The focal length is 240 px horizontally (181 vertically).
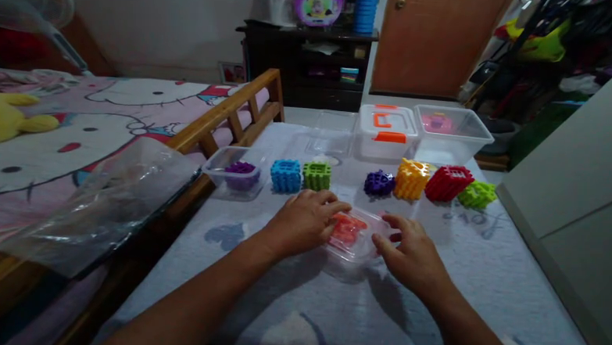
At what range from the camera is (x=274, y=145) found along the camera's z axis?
661 mm

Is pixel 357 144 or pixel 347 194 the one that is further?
pixel 357 144

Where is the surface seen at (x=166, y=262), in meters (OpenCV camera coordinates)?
(-0.210, 0.180, 0.414)

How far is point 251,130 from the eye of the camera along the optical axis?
0.902 meters

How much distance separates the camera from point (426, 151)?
0.585 meters

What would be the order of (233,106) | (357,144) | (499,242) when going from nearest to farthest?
(499,242) → (357,144) → (233,106)

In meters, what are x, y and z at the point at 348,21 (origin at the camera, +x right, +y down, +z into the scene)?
(0.290, -1.370, 1.545)

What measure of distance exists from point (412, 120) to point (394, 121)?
0.146 ft

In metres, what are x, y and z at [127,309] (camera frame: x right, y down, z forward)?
(-0.228, 0.234, 0.363)

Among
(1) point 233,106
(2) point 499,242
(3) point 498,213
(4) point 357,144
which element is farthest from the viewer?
(1) point 233,106

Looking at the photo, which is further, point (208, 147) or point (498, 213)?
point (208, 147)

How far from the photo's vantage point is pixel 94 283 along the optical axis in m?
0.456

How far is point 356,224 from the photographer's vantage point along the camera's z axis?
0.379m

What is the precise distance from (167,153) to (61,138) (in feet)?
1.961

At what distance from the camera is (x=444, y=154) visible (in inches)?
23.21

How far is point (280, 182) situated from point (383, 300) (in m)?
0.307

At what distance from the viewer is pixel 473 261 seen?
0.390 m

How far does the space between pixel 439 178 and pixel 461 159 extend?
20.8 centimetres

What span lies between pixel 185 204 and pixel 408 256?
0.522m

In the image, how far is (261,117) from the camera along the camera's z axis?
98.1cm

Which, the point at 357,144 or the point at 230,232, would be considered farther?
the point at 357,144

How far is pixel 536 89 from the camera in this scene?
1.503 m

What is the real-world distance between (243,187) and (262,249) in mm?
238
